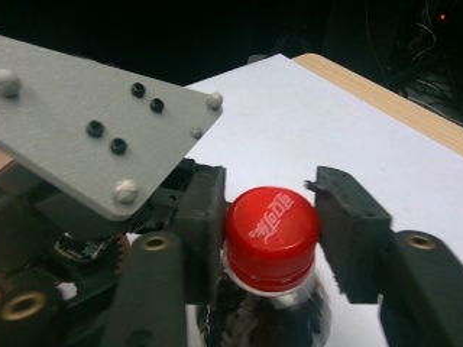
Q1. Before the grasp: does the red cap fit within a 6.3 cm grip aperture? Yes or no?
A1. yes

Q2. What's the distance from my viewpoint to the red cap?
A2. Roughly 11.0 cm.

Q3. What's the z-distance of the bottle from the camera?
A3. Depth: 12.0 cm.

